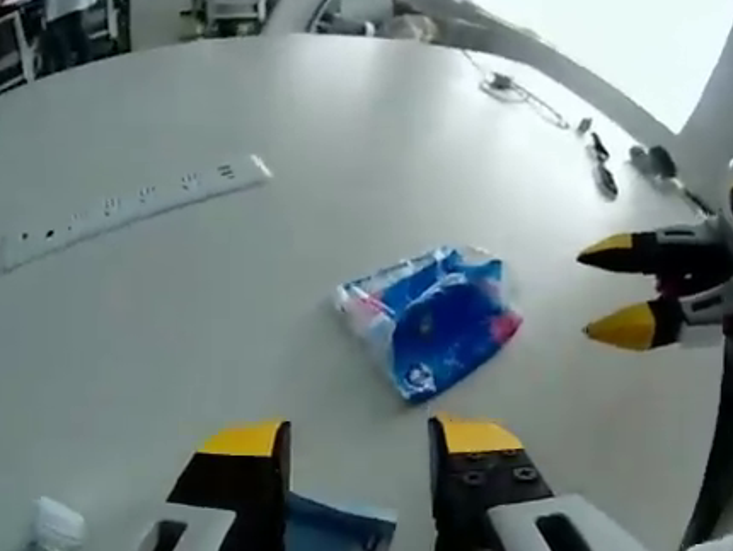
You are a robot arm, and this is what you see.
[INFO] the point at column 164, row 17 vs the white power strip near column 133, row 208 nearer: the white power strip near column 133, row 208
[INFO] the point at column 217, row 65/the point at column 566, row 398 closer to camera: the point at column 566, row 398
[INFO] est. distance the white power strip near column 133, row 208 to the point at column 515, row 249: 15.8 in
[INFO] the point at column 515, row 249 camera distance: 15.1 in
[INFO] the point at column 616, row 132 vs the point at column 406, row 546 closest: the point at column 406, row 546
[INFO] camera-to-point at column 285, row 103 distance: 19.2 in
